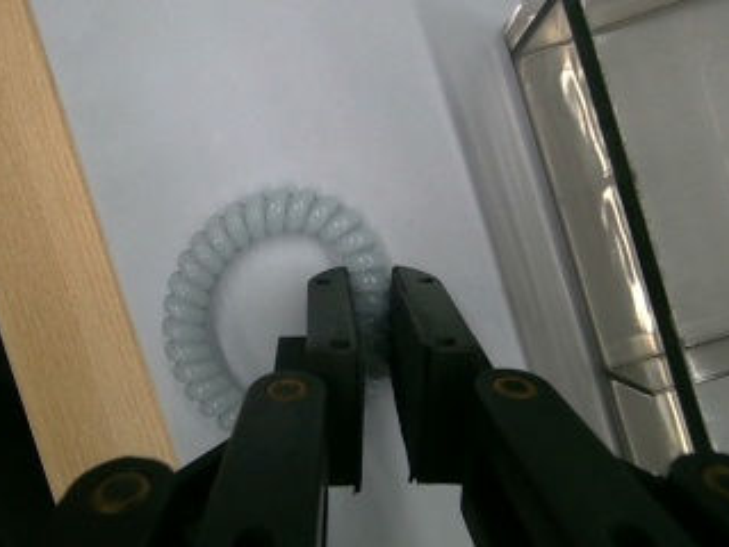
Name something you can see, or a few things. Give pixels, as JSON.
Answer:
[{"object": "pale blue-green spiral hair tie", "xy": [208, 299]}]

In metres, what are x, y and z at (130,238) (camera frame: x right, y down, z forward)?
(-0.052, -0.008, 0.107)

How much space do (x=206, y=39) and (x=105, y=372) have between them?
0.087m

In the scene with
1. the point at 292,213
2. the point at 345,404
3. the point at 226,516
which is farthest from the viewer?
the point at 292,213

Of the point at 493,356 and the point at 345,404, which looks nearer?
the point at 345,404

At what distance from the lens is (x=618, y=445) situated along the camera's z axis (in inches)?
4.54

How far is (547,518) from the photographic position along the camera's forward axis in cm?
5.0

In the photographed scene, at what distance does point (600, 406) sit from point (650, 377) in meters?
0.013

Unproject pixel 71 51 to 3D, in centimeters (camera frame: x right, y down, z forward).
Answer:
(-6.5, -5.0, 10.5)

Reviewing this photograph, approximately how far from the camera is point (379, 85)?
109mm

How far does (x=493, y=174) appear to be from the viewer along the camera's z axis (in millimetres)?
111

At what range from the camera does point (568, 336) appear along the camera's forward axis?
0.373 ft

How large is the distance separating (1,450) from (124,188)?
15.1 cm

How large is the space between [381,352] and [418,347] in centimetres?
1.9

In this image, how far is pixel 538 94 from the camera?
0.367 feet

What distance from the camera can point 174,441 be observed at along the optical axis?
0.103 m

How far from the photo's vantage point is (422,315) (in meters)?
0.080

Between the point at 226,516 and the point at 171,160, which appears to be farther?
the point at 171,160
